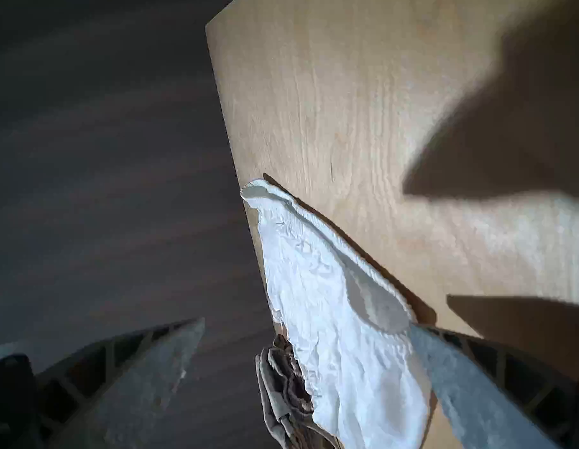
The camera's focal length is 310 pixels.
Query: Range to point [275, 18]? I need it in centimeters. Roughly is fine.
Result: From the lens, point [275, 18] is about 20 cm away.
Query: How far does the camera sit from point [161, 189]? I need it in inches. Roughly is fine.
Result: The distance from the camera to point [161, 189] is 41 in.
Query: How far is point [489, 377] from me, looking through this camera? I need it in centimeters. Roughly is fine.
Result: Point [489, 377] lies at roughly 7 cm from the camera.
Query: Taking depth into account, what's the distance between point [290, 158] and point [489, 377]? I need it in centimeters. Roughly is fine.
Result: Taking depth into account, point [290, 158] and point [489, 377] are 22 cm apart.
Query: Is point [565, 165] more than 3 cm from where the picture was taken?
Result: yes
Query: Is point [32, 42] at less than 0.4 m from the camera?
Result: no
